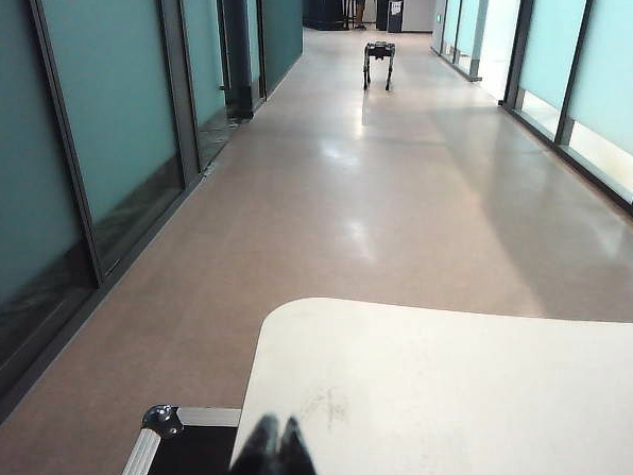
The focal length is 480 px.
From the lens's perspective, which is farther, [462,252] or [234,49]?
[234,49]

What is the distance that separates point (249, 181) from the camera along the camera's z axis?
108.01 inches

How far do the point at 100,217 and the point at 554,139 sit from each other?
9.402ft

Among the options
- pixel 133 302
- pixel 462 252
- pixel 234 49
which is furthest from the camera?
pixel 234 49

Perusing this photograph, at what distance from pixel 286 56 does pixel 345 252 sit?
12.979 ft

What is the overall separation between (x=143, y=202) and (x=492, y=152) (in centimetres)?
228.7

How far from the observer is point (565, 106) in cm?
311.1

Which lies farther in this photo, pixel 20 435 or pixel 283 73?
pixel 283 73

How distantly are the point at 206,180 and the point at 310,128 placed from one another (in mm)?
1265

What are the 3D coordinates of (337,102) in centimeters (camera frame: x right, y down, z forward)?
(19.5, -126.4, 453.1)

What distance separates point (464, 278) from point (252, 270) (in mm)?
824

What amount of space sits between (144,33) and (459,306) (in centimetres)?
162.3

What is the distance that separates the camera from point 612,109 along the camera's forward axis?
101.33 inches

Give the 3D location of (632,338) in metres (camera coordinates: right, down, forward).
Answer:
(0.250, 0.080, 0.377)

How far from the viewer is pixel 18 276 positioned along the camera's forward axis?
131.2 cm

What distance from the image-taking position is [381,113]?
4.192 m

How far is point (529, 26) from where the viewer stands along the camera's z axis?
381.1 centimetres

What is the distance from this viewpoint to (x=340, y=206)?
2440 millimetres

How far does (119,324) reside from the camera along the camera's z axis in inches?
62.26

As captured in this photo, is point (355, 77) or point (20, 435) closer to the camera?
point (20, 435)

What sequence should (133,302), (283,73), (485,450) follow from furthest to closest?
(283,73) → (133,302) → (485,450)

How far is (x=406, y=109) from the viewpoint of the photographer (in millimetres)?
4280

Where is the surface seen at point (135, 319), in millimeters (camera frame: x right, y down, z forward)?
(-597, 270, 1607)
